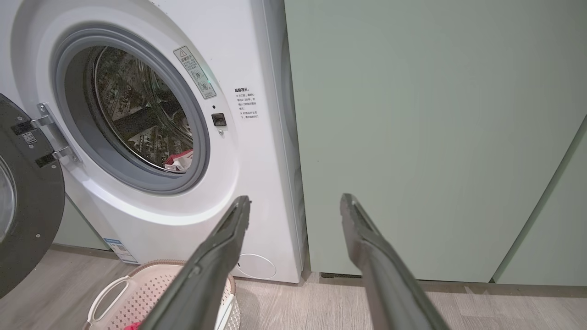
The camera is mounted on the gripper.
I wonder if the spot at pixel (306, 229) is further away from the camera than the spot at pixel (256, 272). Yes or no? No.
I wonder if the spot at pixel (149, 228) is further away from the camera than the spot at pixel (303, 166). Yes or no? Yes.
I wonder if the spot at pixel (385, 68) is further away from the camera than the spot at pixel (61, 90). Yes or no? No.
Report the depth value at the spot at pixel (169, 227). Roughly 22.1 inches.
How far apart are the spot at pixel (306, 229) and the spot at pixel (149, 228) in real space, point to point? Roughly 16.4 inches.
